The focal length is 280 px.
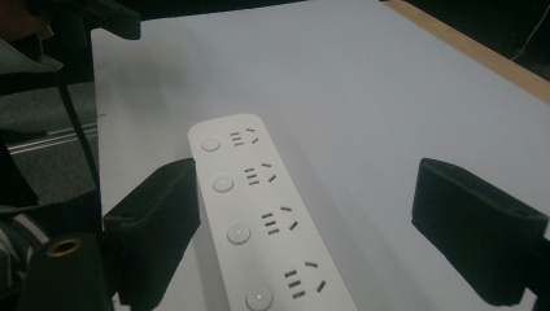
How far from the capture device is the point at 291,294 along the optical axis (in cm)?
16.4

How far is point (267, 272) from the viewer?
0.17 metres

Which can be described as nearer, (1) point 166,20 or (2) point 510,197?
(2) point 510,197

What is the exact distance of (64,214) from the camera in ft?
1.06

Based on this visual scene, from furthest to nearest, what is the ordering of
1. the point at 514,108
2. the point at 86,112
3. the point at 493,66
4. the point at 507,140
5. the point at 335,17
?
the point at 86,112
the point at 335,17
the point at 493,66
the point at 514,108
the point at 507,140

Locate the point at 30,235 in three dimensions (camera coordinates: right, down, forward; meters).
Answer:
(-0.256, 0.084, 0.294)

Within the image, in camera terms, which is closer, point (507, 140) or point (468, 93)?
point (507, 140)

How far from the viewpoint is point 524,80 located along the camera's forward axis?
400 millimetres

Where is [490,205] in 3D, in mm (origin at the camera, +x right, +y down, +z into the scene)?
(53, 12, 68)

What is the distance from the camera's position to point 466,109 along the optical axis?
34.3 cm

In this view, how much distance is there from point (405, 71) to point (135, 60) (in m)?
0.37

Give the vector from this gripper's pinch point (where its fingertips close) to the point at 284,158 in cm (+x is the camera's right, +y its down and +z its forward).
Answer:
(0.1, -0.3, 16.3)

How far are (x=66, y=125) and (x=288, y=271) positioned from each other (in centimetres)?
138.5

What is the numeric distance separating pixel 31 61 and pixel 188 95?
0.15 m

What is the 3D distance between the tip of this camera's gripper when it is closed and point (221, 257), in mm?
97

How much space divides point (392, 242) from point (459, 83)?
279 mm

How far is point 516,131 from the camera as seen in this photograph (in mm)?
323

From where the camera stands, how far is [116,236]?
6.2 centimetres

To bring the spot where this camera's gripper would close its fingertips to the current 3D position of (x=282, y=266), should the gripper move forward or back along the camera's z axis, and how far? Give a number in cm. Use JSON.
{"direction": "forward", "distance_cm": 6.2}

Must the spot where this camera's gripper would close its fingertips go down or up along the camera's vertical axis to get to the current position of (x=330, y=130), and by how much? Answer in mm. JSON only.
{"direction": "up", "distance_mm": 34}

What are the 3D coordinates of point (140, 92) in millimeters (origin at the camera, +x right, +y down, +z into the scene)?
(-157, -73, 329)

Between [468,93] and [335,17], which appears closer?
[468,93]

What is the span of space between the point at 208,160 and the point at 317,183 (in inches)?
3.92

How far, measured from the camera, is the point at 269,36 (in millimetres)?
436

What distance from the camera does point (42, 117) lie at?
1225 millimetres

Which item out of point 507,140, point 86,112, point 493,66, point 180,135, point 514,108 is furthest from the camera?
point 86,112

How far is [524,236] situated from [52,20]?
36.1 centimetres
